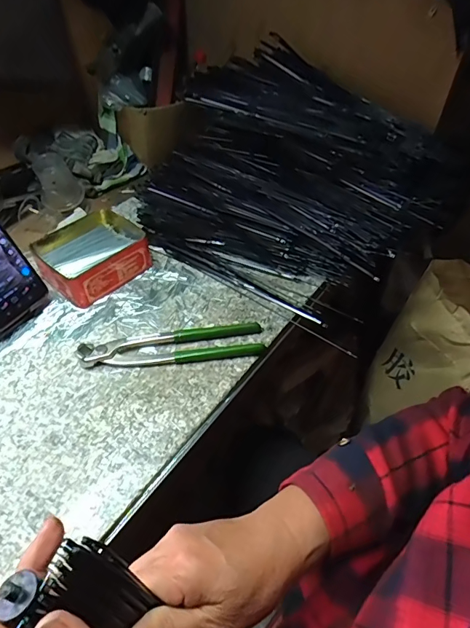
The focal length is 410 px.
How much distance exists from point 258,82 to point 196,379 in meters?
0.51

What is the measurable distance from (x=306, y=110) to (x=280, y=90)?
0.07 meters

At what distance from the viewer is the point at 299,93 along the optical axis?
0.63 meters

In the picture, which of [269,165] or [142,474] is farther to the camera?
[269,165]

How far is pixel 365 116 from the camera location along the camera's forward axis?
589mm

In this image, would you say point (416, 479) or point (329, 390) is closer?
point (416, 479)

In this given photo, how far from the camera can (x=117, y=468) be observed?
1.216 ft

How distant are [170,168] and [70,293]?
262 millimetres

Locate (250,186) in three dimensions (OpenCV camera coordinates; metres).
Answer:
(0.022, -0.181, 0.582)

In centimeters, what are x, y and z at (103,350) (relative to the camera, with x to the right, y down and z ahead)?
(-14.3, 4.0, 44.7)

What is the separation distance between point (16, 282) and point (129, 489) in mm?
270

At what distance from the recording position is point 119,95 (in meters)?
0.73

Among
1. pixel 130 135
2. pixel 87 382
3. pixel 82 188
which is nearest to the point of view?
pixel 87 382

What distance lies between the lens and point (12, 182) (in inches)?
28.01

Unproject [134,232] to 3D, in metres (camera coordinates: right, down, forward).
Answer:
(-0.137, -0.111, 0.560)

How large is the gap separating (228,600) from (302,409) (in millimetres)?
728

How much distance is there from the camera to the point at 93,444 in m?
0.39

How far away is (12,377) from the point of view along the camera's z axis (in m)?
0.44

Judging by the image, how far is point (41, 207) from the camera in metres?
0.67

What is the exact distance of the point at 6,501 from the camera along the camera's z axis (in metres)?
0.35

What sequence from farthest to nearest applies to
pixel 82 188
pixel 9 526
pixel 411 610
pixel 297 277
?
1. pixel 82 188
2. pixel 297 277
3. pixel 9 526
4. pixel 411 610

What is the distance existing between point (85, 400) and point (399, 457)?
0.983ft

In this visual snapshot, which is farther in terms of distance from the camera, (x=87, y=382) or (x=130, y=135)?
(x=130, y=135)
